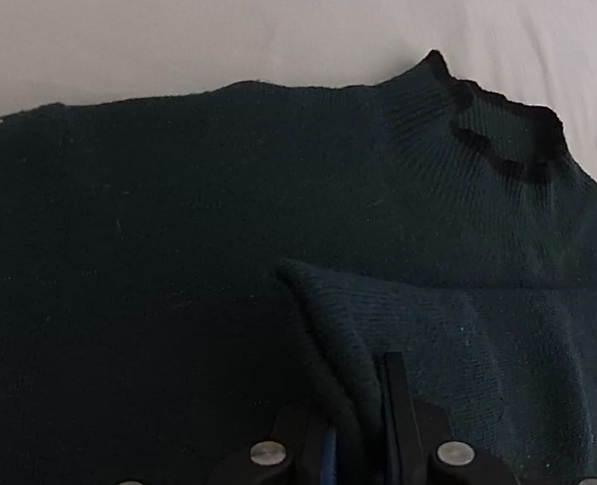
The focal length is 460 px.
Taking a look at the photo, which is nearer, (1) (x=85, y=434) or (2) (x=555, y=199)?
(1) (x=85, y=434)

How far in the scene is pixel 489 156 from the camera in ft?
0.654

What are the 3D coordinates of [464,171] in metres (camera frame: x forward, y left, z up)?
(0.189, -0.072, 0.031)

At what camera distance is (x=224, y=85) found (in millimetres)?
162

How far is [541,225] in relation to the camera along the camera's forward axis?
20.6cm

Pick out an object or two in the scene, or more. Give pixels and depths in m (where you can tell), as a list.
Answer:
- sleeve [470, 318]
- sweater [134, 268]: 0.124 m

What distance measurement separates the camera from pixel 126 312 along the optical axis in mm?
120

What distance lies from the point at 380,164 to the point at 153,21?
10.6 centimetres

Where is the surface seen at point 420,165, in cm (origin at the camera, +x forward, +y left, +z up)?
(18.0, -4.9, 3.1)

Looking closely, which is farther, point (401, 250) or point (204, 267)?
point (401, 250)

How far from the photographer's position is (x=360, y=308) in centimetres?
13.2

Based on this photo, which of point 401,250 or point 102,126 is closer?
point 102,126

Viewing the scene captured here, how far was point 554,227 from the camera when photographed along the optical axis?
0.690 ft

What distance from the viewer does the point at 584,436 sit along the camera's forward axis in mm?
164

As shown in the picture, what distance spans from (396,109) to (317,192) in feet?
0.191

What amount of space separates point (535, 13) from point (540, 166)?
19.4 centimetres

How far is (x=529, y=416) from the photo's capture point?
160mm

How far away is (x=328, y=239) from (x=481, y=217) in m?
0.078
